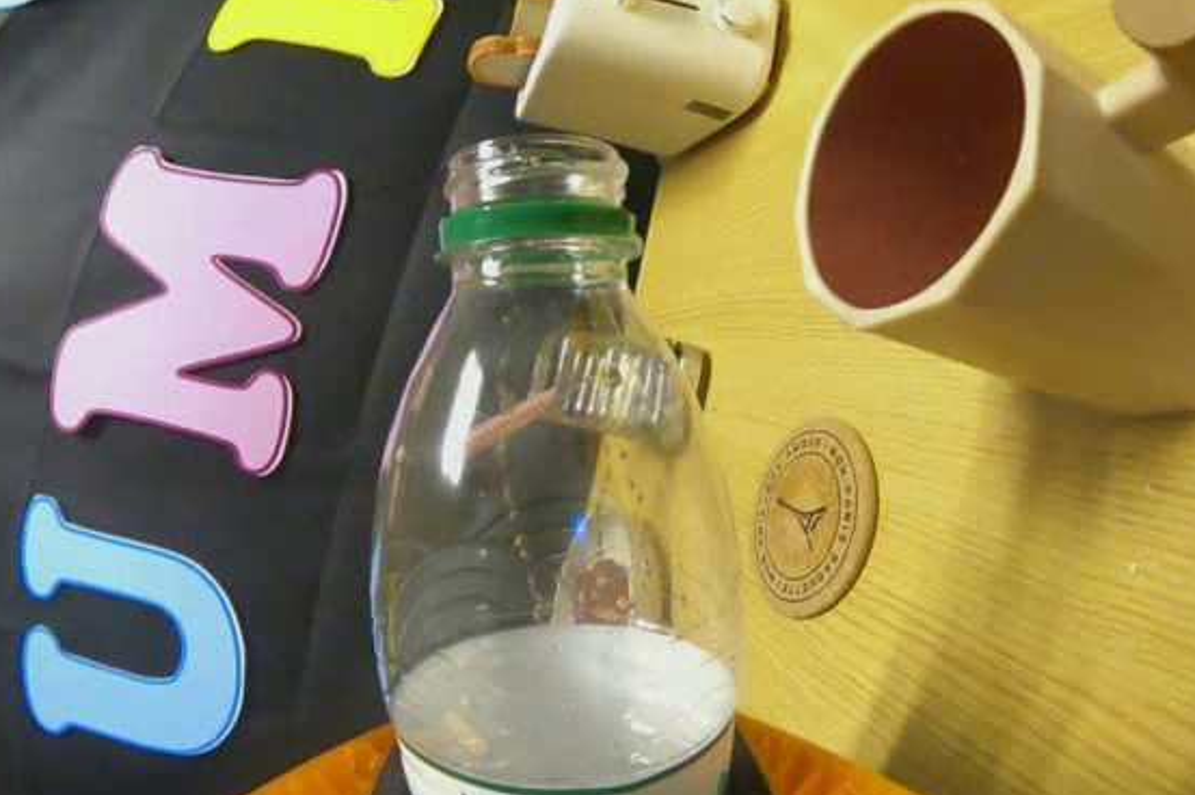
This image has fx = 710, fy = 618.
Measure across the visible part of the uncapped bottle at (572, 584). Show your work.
Actual size ~ 5.5 cm
Edge pixels: (372, 593), (737, 577)
Apparent size = sqrt((737 - 372)**2 + (593 - 577)**2) = 365 px
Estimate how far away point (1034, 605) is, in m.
0.186
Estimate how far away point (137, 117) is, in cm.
63.3
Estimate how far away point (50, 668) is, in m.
0.594
